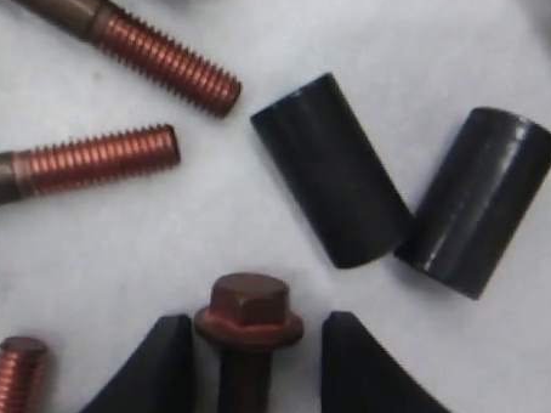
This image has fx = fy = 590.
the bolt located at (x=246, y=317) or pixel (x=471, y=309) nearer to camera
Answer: Looks like the bolt located at (x=246, y=317).
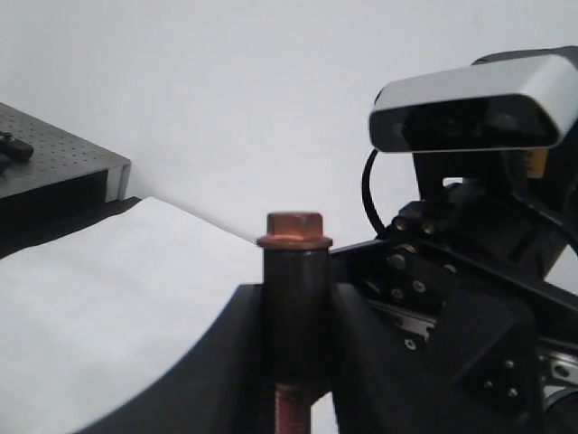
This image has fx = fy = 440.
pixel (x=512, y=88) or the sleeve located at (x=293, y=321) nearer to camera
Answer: Looks like the sleeve located at (x=293, y=321).
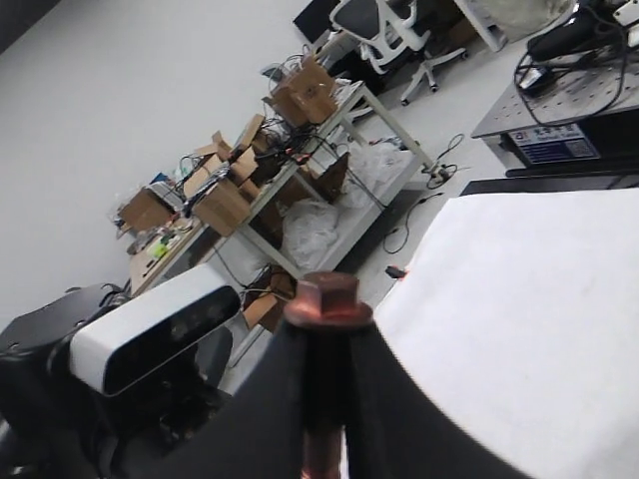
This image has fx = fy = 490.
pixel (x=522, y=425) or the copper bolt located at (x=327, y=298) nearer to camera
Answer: Looks like the copper bolt located at (x=327, y=298).
